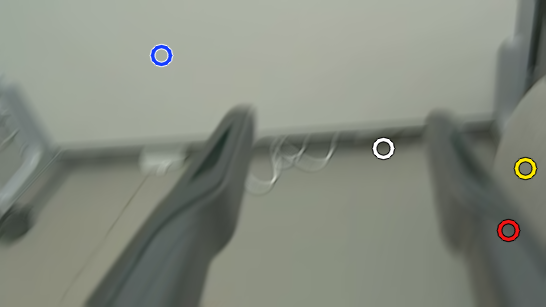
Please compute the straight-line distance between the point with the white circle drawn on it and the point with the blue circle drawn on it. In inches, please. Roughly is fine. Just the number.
19

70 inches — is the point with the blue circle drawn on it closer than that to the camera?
Yes.

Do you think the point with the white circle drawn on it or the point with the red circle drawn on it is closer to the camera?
point with the red circle drawn on it

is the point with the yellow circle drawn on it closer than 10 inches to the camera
No.

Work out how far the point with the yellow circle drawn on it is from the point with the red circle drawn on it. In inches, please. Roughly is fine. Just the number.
15

